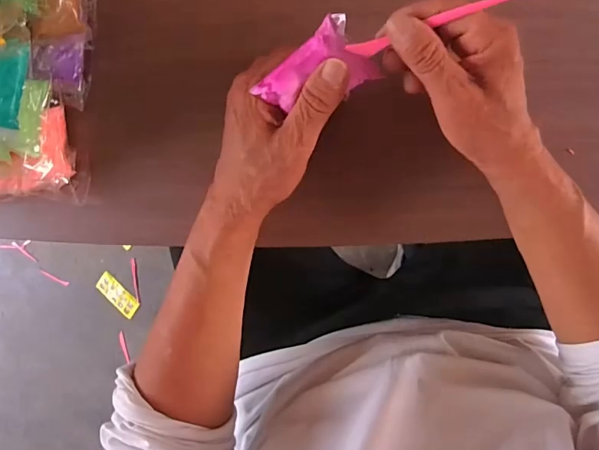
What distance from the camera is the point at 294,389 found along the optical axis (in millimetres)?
389

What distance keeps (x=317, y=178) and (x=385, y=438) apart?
192mm

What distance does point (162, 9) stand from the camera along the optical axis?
0.353m

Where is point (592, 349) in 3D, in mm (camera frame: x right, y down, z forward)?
(213, 101, 294)

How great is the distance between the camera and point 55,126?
1.137 feet

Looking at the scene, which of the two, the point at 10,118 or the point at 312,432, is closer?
the point at 10,118

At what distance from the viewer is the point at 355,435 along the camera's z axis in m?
0.297

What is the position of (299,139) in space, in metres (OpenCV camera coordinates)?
(0.000, -0.050, 0.272)

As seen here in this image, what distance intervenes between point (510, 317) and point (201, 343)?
12.06 inches

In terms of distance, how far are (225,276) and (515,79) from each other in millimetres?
224

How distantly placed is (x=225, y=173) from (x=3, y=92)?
0.169 m

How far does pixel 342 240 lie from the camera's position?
34.8cm

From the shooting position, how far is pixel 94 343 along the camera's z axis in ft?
3.715

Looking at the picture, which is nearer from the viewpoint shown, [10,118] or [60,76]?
[10,118]

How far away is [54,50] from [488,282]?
46.8cm

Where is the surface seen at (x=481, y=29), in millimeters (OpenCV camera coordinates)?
(99, -106, 228)

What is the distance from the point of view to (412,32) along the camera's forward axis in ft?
0.774

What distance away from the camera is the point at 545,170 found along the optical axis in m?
0.259

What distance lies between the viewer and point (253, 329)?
18.64 inches

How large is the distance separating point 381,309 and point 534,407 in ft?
0.654
